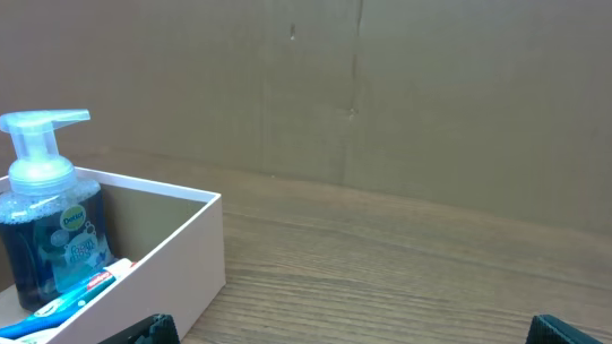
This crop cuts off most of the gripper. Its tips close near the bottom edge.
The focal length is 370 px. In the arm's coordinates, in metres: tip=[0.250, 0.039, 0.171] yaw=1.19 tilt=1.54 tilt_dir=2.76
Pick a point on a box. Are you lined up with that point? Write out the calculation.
Box: pixel (157, 282)
Going straight down, the gripper lands: below the image
Offset right in the image ≈ -0.124 m
Offset up in the image ≈ 0.137 m
Image right, in the arm's axes = (cos(yaw), sin(yaw)) = (cos(1.19), sin(1.19)) = (0.372, 0.928)
Image up, in the arm's axes = (-sin(yaw), cos(yaw)) = (-0.928, 0.372)
Move = offset right × image right + offset up × image up = -0.124 × (0.372, 0.928) + 0.137 × (-0.928, 0.372) = (-0.173, -0.064) m
Goal = tip + move = (0.250, 0.039) + (-0.173, -0.064) = (0.077, -0.025) m
Length of the move = √((-0.173)² + (-0.064)²) = 0.184 m
Lined up (within 0.02 m)? 0.184 ≥ 0.02, so no
